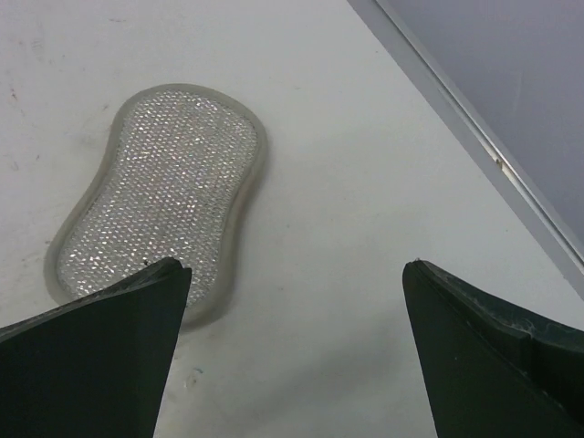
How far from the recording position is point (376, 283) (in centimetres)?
23.7

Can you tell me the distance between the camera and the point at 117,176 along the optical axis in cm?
22.3

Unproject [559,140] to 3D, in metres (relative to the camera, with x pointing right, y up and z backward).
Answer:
(0.199, 0.058, -0.285)

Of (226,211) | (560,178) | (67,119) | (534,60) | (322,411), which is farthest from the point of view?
(560,178)

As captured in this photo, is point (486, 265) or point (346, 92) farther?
point (346, 92)

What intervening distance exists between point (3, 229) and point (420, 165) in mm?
257

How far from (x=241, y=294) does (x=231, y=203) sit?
5.2 cm

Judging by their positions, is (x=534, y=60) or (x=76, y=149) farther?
(x=534, y=60)

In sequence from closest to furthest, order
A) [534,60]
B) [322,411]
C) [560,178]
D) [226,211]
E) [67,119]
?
[322,411] → [226,211] → [67,119] → [534,60] → [560,178]

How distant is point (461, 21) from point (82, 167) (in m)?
0.300

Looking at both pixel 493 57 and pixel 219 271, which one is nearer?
pixel 219 271

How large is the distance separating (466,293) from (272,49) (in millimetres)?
248

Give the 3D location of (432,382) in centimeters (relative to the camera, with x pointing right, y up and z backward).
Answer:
(4.2, -4.9, -11.7)

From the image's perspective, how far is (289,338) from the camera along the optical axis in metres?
0.217

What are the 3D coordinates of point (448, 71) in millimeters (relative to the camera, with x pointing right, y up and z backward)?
(139, 131, -346)

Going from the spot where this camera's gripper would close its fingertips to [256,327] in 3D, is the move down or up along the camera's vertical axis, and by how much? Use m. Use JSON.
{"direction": "down", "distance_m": 0.041}

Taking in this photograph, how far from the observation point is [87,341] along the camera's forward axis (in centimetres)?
8.2

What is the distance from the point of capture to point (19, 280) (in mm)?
208

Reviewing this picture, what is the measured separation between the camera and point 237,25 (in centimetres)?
29.9

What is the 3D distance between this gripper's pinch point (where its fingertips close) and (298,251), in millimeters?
88

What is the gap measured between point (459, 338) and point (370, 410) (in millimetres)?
133

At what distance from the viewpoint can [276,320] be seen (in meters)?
0.220

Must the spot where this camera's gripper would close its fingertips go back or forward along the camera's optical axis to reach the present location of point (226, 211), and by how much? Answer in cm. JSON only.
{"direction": "forward", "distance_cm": 7.7}

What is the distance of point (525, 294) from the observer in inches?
9.83

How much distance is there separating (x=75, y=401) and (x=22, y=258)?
0.169m

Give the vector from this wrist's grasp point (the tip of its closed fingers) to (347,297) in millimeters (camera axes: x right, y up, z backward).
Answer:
(31, -28, -82)

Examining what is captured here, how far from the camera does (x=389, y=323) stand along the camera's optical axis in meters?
0.229
